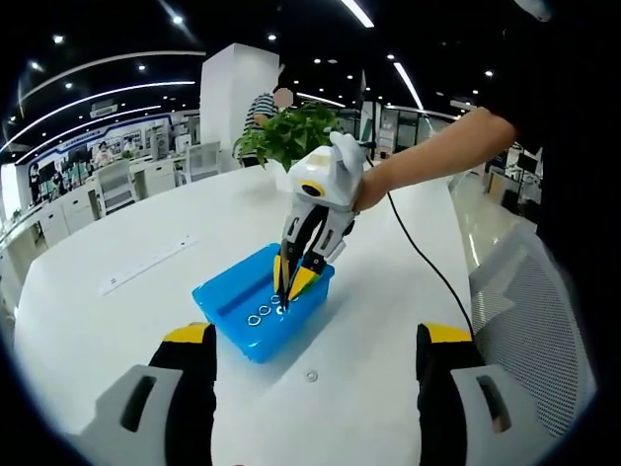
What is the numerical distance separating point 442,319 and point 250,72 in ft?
12.446

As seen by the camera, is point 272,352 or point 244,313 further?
point 244,313

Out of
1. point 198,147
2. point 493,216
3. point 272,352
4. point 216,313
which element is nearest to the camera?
point 272,352

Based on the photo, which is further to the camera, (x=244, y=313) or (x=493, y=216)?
(x=493, y=216)

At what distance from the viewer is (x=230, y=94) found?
248.5cm

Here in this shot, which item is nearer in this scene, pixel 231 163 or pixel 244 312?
pixel 244 312

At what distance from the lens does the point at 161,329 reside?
0.222m

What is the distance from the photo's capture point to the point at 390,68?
323.4 centimetres

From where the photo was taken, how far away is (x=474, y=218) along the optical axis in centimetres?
285.3

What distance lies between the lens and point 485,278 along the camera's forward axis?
1.001 feet

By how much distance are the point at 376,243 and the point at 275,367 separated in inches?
13.70

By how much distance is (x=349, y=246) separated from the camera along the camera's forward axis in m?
0.448

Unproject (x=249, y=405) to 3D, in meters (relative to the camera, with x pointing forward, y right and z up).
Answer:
(0.156, -0.065, -0.180)

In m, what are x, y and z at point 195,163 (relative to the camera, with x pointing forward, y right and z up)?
(2.230, -1.440, 0.870)

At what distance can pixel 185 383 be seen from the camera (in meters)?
0.051

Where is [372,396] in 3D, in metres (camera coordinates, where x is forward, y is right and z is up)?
(0.168, 0.067, -0.178)

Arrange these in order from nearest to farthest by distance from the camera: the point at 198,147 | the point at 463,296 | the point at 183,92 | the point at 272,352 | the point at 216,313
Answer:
the point at 272,352
the point at 216,313
the point at 463,296
the point at 198,147
the point at 183,92

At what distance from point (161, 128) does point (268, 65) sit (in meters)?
3.310

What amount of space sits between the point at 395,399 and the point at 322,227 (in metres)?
0.228

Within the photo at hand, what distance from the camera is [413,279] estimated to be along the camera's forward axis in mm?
346

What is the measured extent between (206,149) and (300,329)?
2663 millimetres

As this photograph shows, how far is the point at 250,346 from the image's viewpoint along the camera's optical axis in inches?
7.00

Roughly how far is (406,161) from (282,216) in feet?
1.280
